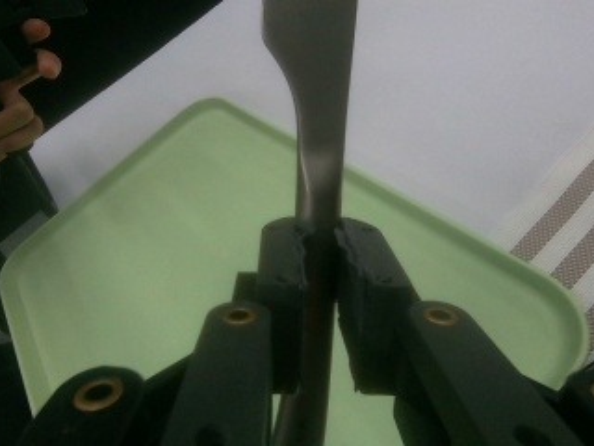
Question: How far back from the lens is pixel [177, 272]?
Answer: Roughly 11.7 in

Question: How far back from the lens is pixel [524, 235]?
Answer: Roughly 9.2 in

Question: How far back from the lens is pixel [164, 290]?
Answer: Roughly 11.5 in

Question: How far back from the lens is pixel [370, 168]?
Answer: Roughly 11.8 in

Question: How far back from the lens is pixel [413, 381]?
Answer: Roughly 2.6 in

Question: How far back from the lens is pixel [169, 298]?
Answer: Roughly 11.3 in

